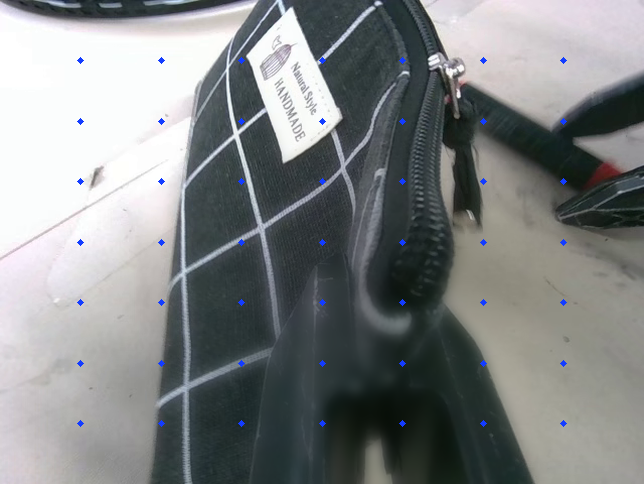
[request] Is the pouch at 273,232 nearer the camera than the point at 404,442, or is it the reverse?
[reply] point at 404,442
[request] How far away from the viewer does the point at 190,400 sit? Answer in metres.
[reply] 0.12
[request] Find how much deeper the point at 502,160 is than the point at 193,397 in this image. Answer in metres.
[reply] 0.10
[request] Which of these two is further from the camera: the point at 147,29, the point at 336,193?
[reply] point at 147,29
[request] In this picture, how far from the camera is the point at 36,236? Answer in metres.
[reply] 0.17
